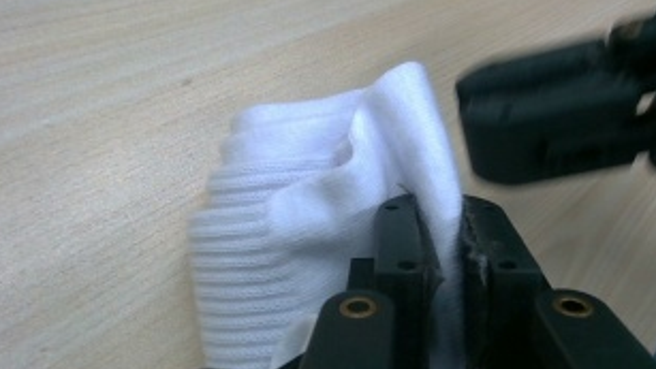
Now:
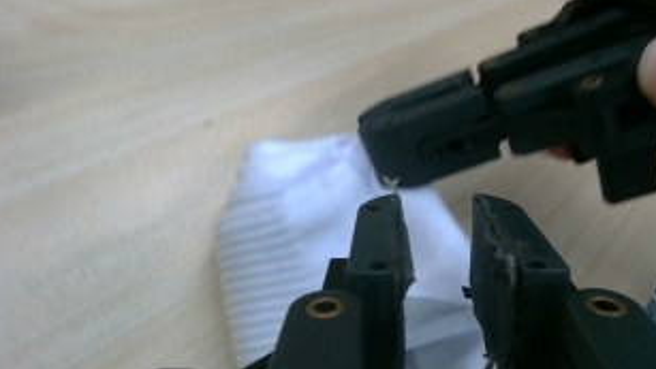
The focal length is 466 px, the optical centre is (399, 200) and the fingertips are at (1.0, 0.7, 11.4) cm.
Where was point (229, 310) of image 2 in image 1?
[207, 321]
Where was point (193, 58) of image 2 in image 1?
[169, 0]
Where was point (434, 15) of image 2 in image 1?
out of view
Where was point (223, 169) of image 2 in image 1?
[205, 141]
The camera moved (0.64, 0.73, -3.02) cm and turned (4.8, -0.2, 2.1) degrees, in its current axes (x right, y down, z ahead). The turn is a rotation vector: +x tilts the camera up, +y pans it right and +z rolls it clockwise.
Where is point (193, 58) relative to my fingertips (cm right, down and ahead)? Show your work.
Same point in image 1: (169, 0)
Lens distortion: small
Without the rotation = (169, 0) rotated by (-4.8, 0.2, -2.1) degrees = (172, 53)
Shift in x = 172 − 193 = -21 px
Pixels from centre = 172 − 399 = -227 px
Depth = (focal length × move right − pixels from centre × move ahead) / shift = (466 × 0.64 − (-227) × (-3.02)) / (-21) = (298.24 − 685.54) / (-21) = -387.3 / (-21) = 18.4 cm
Right of the camera = (x − centre x) × depth / focal length = (193 − 399) × 18.4 / 466 = -8.1 cm
Down from the camera = (y − centre y) × depth / focal length = (58 − 200) × 18.4 / 466 = -5.6 cm
Offset = (right, down, depth) − fingertips = (-8.1, -5.6, 18.4) − (1.0, 0.7, 11.4) = (-9.1, -6.3, 7.0) cm
Between the fingers? no
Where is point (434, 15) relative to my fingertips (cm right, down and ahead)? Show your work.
Same point in image 1: out of view, so can't triangulate
Estimated depth ≈ 27.1 cm
Right of the camera = (x − centre x) × depth / focal length = (434 − 399) × 27.1 / 466 = 2.0 cm
Down from the camera = (y − centre y) × depth / focal length = (15 − 200) × 27.1 / 466 = -10.8 cm
Offset = (right, down, depth) − fingertips = (2.0, -10.8, 27.1) − (1.0, 0.7, 11.4) = (1.0, -11.5, 15.7) cm
Between the fingers? no
